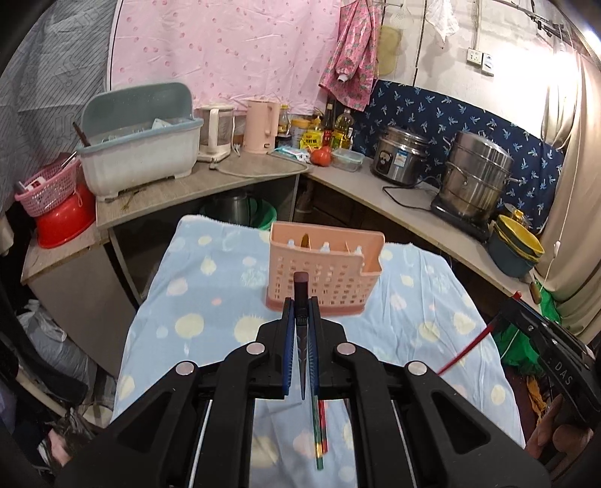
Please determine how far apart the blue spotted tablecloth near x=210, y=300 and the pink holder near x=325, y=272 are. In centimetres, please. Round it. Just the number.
21
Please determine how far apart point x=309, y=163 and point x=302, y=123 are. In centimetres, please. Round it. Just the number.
25
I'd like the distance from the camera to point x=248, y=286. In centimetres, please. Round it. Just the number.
44
